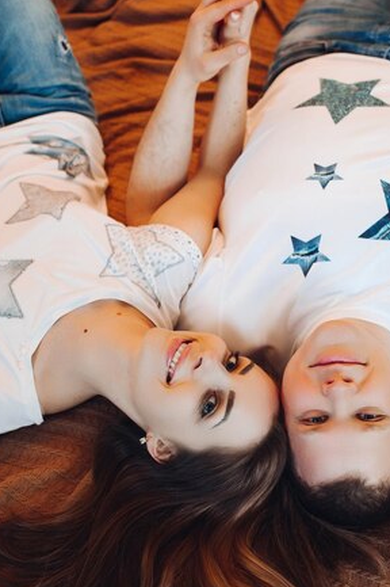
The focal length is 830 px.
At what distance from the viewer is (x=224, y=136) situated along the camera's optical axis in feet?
4.40

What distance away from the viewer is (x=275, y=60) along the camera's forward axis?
148 cm

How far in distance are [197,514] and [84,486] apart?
0.52ft

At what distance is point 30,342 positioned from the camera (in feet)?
3.68

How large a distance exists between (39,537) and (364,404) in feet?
1.46

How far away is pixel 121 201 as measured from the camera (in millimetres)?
1413

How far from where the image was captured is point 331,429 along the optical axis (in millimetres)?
1011

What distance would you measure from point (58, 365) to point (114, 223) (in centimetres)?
23

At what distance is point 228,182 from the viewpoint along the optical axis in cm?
131

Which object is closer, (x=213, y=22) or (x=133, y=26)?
(x=213, y=22)

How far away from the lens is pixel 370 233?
1.16m

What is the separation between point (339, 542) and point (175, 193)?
604 mm

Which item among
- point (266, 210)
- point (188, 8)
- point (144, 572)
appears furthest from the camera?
point (188, 8)

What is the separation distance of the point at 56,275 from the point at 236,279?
25 cm

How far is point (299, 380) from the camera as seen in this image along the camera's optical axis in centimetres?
105

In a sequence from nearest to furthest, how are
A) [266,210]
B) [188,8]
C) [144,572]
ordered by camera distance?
[144,572]
[266,210]
[188,8]

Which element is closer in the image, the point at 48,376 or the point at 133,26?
the point at 48,376

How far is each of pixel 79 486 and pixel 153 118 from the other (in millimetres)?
583

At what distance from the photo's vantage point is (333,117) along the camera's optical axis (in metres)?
1.27

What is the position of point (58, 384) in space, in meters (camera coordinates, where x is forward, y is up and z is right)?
(1.15, -0.12, -0.19)

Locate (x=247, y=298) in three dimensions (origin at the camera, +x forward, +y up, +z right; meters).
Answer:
(1.19, -0.01, 0.07)

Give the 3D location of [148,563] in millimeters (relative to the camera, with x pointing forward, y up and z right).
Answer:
(1017, -325, -56)

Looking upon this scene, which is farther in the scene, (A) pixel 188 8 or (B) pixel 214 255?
(A) pixel 188 8
